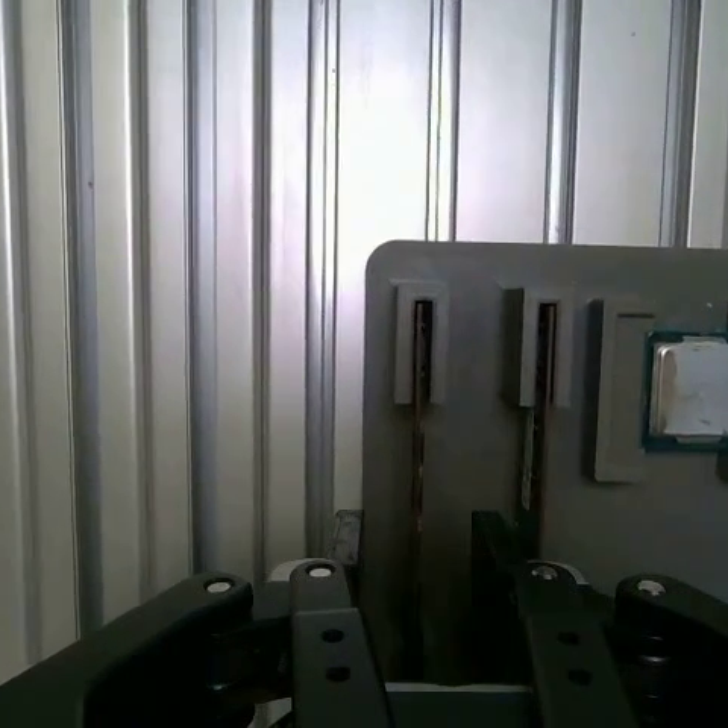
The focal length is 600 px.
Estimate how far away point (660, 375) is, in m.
0.182
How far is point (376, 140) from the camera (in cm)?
19.3
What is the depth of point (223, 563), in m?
0.205
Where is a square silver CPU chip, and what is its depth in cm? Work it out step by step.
Location: (702, 375)
Edges: (699, 442), (704, 336)
Size in pixels = sqrt((704 - 699)^2 + (442 - 336)^2) = 106 px
Actual size: about 3.3 cm
Distance from the camera = focal length * actual size / size in pixels = 600 * 3.3 / 106 = 18.7 cm
